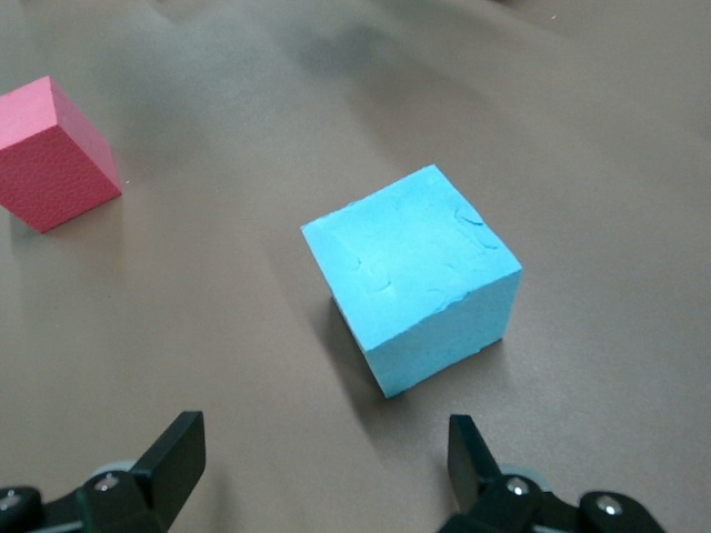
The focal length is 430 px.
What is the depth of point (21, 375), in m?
0.226
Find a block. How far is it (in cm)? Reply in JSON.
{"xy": [423, 280], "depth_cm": 14.9}
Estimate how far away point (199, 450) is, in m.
0.147
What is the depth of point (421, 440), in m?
0.177
